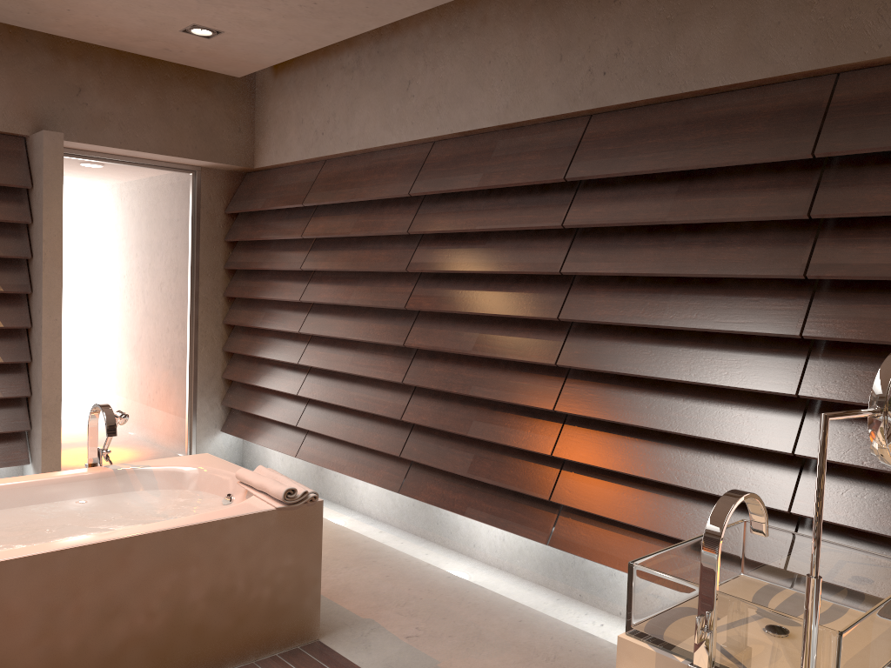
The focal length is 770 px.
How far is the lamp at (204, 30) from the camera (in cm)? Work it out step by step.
Opposite edges: (181, 30), (222, 32)
True size ≈ 20.6 cm
Size in the image = √((222 - 181)² + (32 - 30)²) = 41 px
Distance = focal length · true size / size in the image = 770 · 20.6 / 41 = 386.9 cm
